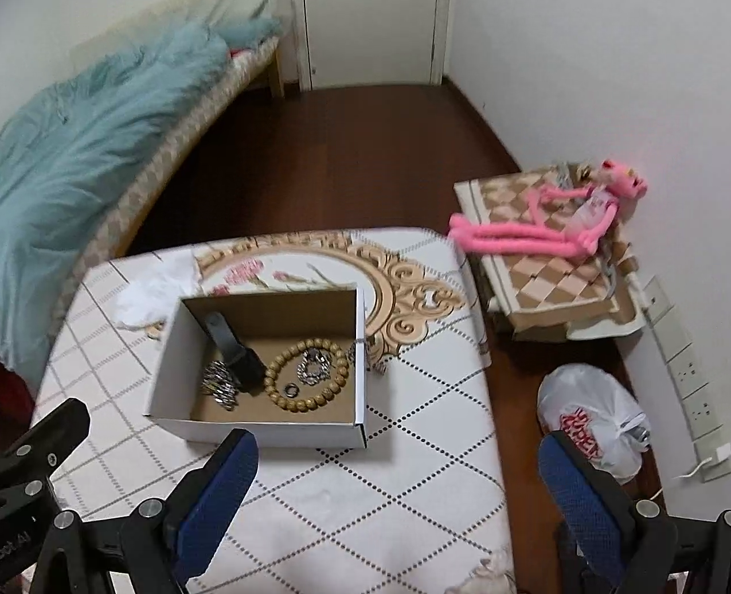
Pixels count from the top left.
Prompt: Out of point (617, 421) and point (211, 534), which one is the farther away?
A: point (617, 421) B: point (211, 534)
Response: A

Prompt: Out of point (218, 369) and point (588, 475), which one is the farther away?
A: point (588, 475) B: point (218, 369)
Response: B

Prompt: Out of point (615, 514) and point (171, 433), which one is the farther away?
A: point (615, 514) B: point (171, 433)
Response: B

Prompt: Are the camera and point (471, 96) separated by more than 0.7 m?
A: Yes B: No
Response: A

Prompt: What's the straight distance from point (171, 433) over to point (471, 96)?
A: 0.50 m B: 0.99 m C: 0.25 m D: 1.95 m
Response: D

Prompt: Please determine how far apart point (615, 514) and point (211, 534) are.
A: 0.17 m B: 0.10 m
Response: B

